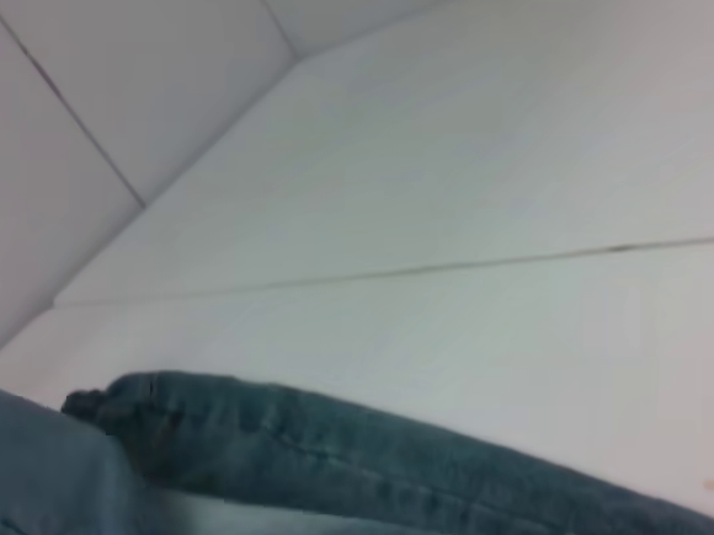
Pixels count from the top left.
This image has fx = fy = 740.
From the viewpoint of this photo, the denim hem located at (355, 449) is 0.394 m away.
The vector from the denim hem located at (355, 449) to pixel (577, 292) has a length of 0.148 m.
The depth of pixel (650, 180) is 0.461 m.
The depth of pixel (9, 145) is 0.890 m.
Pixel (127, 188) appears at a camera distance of 1.005 m.
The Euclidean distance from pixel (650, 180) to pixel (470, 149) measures 0.196 m.
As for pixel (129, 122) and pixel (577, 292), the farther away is pixel (129, 122).
